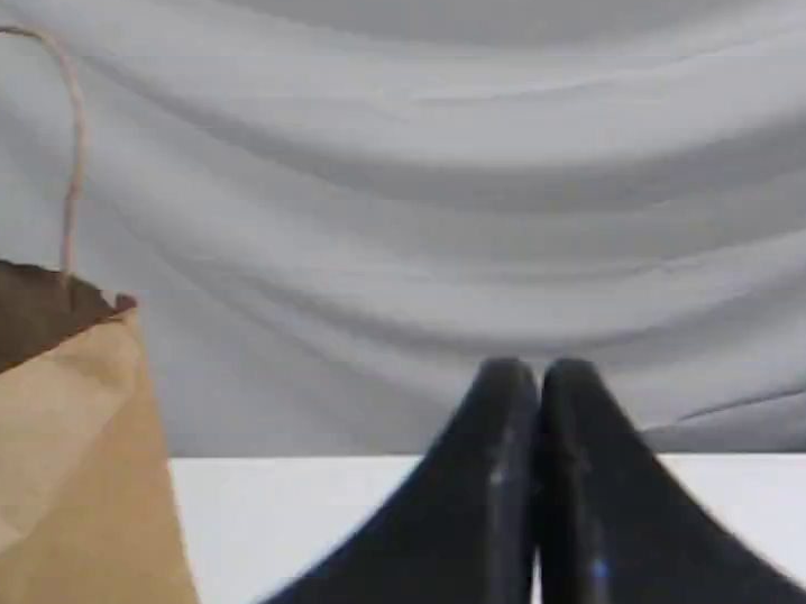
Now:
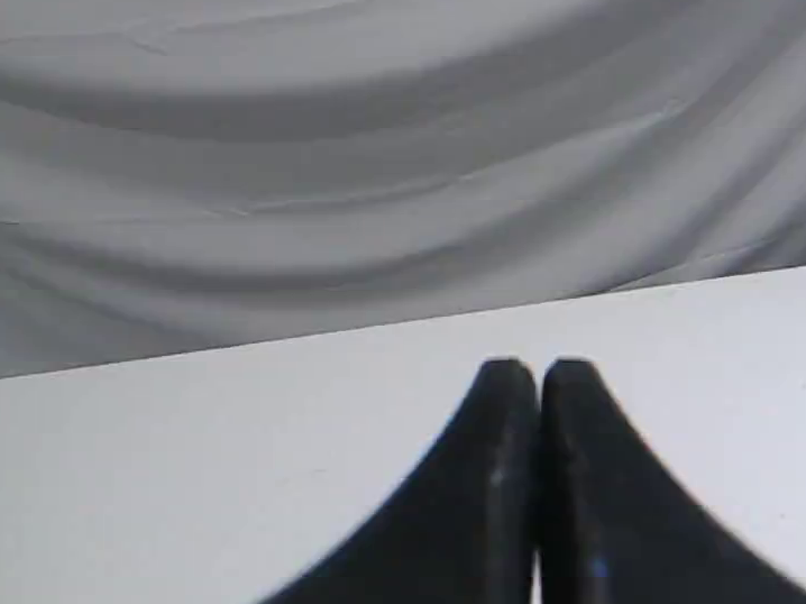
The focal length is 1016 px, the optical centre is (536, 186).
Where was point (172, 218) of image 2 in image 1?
[389, 275]
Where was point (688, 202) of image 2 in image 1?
out of view
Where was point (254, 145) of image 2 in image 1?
[470, 215]
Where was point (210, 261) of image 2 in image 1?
[419, 318]
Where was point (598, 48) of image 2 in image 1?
out of view
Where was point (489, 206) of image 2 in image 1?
[691, 293]
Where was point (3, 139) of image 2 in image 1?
[249, 190]
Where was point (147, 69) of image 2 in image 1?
[380, 137]
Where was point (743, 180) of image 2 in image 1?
out of view
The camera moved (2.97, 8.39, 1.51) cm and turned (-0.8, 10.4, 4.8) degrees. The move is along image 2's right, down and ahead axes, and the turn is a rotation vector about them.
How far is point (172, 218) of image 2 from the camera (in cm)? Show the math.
Same point in image 1: (389, 275)
Lens distortion: small
Without the rotation = (389, 275) rotated by (0.8, -10.4, -4.8) degrees = (202, 285)
Disparity in y = 285 - 218 = 67 px
Pixels from centre = 285 - 186 = 99 px
Depth = (focal length * move down - pixels from centre * move ahead) / disparity = (1016 * 8.39 - 99 * 1.51) / 67 = (8524.24 - 149.49) / 67 = 8374.75 / 67 = 125.0 cm
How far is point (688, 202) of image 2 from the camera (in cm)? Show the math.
Same point in image 1: out of view, so can't triangulate
Depth by eye ~ 123.6 cm
